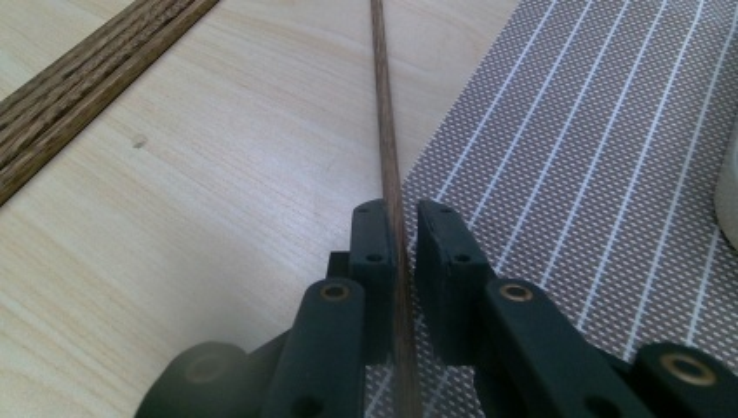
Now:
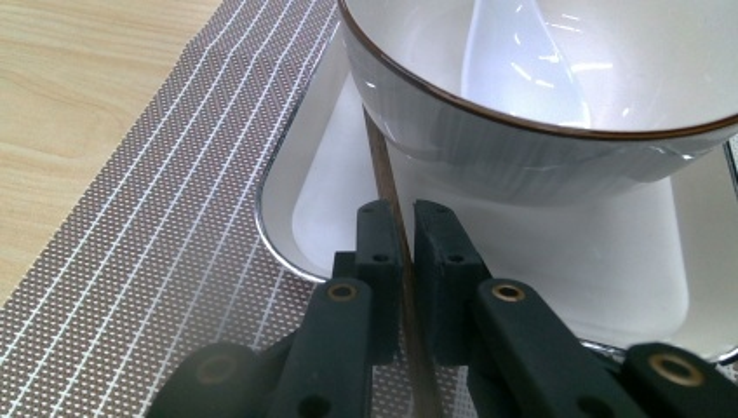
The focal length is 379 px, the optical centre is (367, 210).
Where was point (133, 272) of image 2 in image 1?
[523, 215]
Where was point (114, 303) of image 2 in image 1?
[507, 244]
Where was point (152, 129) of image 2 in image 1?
[514, 58]
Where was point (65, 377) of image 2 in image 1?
hidden
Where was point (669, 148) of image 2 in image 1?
out of view
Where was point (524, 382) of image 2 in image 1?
on the gripper
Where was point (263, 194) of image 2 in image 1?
out of view
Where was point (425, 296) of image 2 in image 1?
on the gripper
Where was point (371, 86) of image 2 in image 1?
out of view
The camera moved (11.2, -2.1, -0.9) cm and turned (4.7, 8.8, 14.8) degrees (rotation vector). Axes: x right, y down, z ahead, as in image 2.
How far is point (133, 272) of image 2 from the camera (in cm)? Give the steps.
In image 1: (523, 215)
Lens distortion: small
Corrected for the turn = (523, 215) rotated by (-4.7, -8.8, -14.8) degrees = (459, 214)
Shift in x = 459 - 133 = 326 px
Pixels from centre = 459 - 367 = 92 px
Depth = (focal length · move right - pixels from centre · move ahead) / shift = (379 · 11.2 - 92 · (-0.9)) / 326 = (4244.8 - (-82.8)) / 326 = 4327.6 / 326 = 13.3 cm
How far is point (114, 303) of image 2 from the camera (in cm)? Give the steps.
In image 1: (507, 244)
Lens distortion: small
Corrected for the turn = (507, 244) rotated by (-4.7, -8.8, -14.8) degrees = (453, 245)
Shift in x = 453 - 114 = 339 px
Pixels from centre = 453 - 367 = 86 px
Depth = (focal length · move right - pixels from centre · move ahead) / shift = (379 · 11.2 - 86 · (-0.9)) / 339 = (4244.8 - (-77.4)) / 339 = 4322.2 / 339 = 12.7 cm
